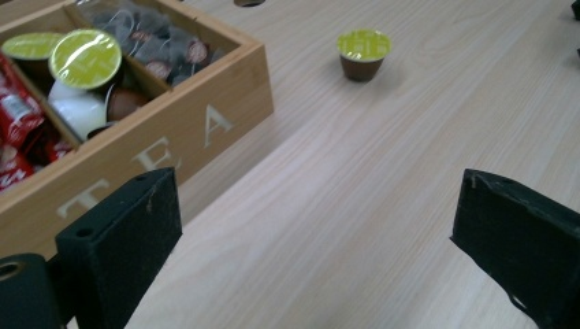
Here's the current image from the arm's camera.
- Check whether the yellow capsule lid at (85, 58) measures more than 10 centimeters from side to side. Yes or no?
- no
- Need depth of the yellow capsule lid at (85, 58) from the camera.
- 9.2 inches
